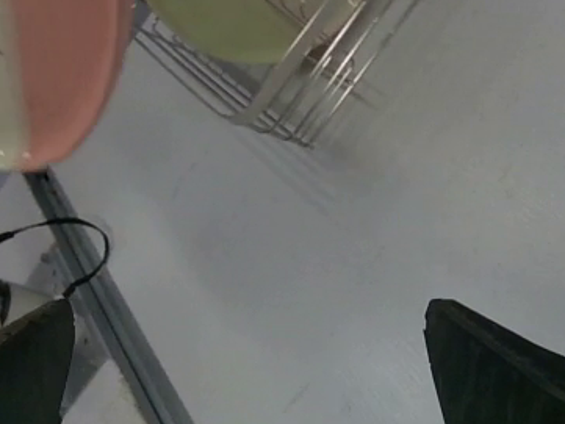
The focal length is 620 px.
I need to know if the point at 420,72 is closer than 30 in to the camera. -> Yep
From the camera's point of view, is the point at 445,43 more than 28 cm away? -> Yep
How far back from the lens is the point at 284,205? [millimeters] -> 532 mm
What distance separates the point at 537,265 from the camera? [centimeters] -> 38.6 cm
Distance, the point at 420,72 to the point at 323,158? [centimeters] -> 10.4 cm
